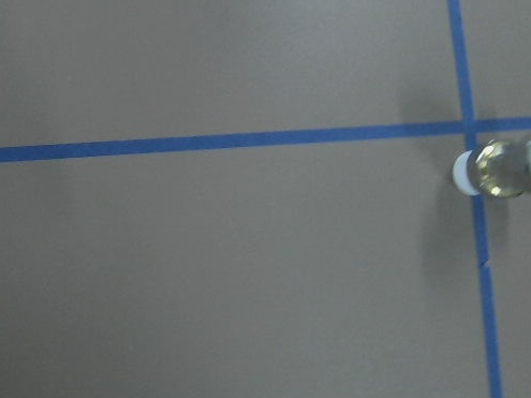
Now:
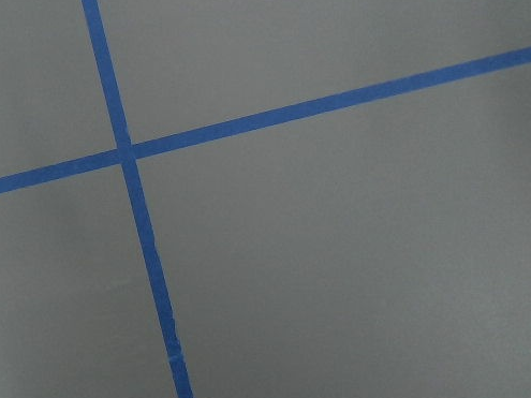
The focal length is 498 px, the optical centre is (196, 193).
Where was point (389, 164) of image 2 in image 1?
[157, 214]
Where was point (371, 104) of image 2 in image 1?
[149, 155]
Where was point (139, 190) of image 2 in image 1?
out of view
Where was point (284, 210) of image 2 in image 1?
[48, 242]
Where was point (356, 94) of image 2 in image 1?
[137, 143]
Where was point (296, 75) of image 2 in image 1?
[82, 115]
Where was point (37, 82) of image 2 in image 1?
out of view
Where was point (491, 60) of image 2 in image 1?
[266, 133]
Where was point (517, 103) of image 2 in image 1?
[283, 177]
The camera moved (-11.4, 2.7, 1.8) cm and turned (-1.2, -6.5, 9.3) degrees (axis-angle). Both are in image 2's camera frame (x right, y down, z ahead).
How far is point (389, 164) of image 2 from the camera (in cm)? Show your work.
Match in image 1: (157, 214)
Lens distortion: small
Without the rotation = (157, 214) rotated by (1.2, 6.5, -9.3) degrees = (216, 205)
Shift in x = 216 − 389 = -173 px
Pixels from centre = 216 − 196 = 20 px
Depth = (focal length × move right − pixels from centre × move ahead) ÷ shift = (498 × (-11.4) − 20 × 1.8) ÷ (-173) = (-5677.2 − 36) ÷ (-173) = -5713.2 ÷ (-173) = 33.0 cm
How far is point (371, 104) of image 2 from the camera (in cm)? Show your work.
Match in image 1: (149, 155)
Lens distortion: small
Without the rotation = (149, 155) rotated by (1.2, 6.5, -9.3) degrees = (199, 148)
Shift in x = 199 − 371 = -172 px
Pixels from centre = 199 − 196 = 3 px
Depth = (focal length × move right − pixels from centre × move ahead) ÷ shift = (498 × (-11.4) − 3 × 1.8) ÷ (-172) = (-5677.2 − 5.4) ÷ (-172) = -5682.6 ÷ (-172) = 33.0 cm
